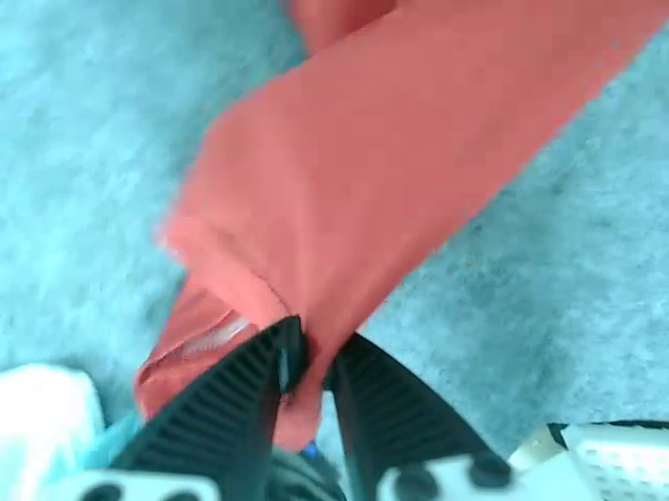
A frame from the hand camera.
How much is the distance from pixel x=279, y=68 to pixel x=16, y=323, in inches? ~7.3 in
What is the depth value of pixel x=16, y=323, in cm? ~24.1 cm
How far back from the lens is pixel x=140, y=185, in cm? ~21.5 cm
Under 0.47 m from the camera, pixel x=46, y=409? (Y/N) Y
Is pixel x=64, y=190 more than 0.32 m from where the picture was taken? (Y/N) N
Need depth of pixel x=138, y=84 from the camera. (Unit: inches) ~7.9 in
